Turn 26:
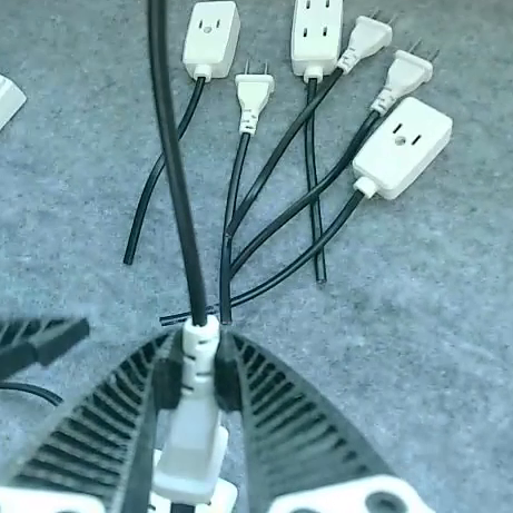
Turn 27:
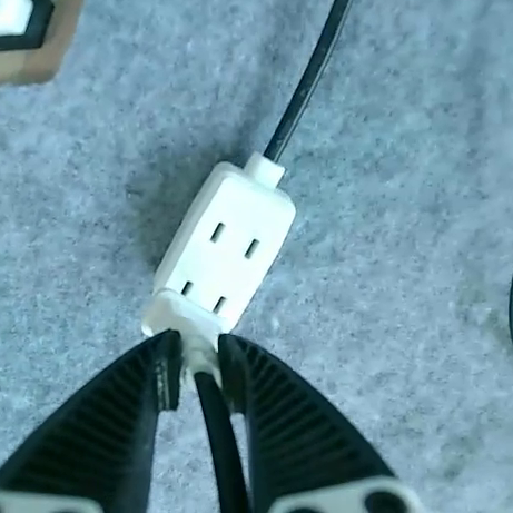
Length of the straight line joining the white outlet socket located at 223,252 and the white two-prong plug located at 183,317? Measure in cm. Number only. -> 2
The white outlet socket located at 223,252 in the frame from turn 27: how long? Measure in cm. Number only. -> 5
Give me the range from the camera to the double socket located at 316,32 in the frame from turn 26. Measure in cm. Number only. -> 30
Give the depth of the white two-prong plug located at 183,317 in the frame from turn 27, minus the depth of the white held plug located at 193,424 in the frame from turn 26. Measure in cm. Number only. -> 2
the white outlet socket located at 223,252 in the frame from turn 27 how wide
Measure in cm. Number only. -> 3
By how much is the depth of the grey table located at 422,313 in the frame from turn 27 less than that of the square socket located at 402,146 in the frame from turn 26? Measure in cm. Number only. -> 7
